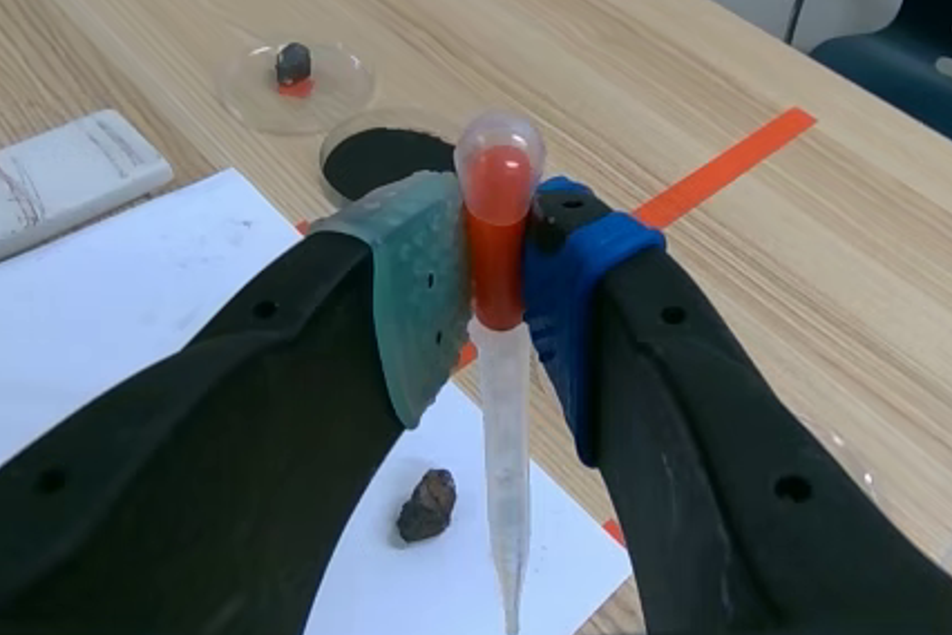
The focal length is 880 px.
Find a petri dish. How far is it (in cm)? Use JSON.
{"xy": [309, 108], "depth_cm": 52.2}
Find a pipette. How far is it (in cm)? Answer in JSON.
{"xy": [499, 153], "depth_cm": 11.8}
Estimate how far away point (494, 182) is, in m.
0.118
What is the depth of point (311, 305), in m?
0.087
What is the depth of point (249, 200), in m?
0.461
